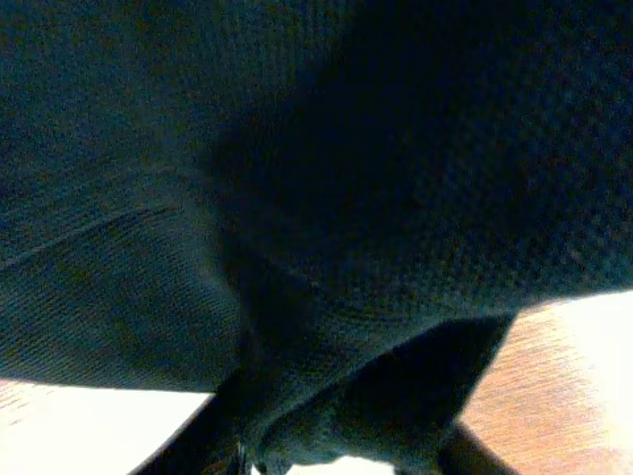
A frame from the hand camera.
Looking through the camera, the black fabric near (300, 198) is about 6.4 centimetres away.
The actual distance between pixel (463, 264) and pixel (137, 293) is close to 6.1 centimetres.
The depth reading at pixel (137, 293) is 8.3 centimetres.
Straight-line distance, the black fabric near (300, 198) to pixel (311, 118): 1.2 centimetres.
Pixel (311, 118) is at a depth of 6.1 centimetres.
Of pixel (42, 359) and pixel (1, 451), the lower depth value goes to pixel (42, 359).
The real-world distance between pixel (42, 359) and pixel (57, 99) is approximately 5.4 centimetres.
